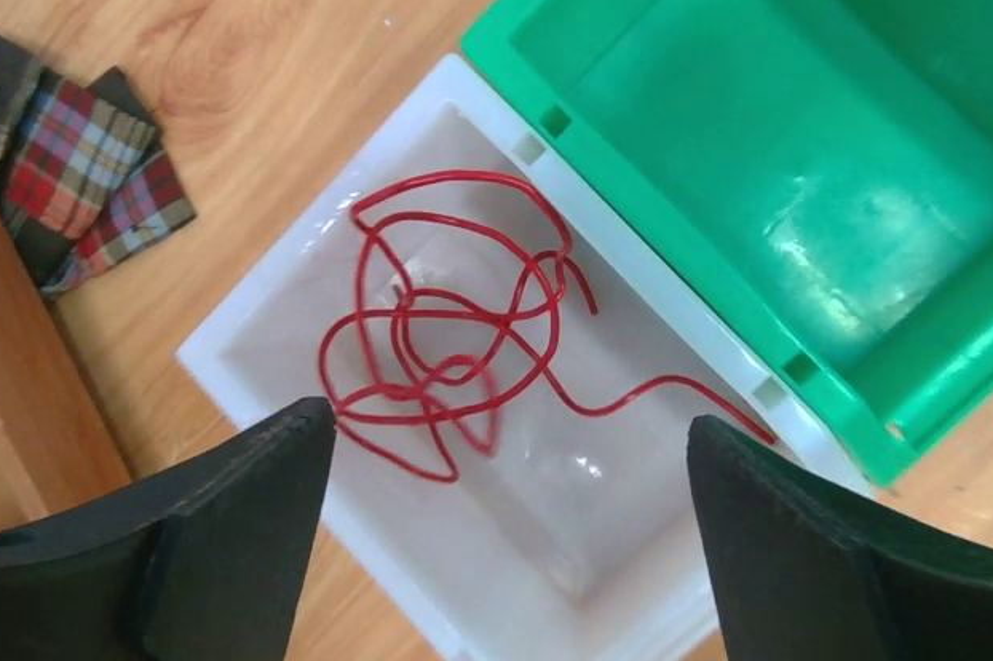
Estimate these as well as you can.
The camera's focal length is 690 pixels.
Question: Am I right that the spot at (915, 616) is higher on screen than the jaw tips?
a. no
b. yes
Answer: a

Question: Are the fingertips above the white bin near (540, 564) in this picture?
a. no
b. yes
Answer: b

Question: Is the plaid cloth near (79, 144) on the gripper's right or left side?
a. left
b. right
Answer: a

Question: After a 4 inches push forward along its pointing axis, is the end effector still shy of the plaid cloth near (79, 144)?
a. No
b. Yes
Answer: b

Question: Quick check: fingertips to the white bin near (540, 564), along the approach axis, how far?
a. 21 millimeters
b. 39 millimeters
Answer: a

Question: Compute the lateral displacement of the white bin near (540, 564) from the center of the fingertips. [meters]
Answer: 0.011 meters to the right

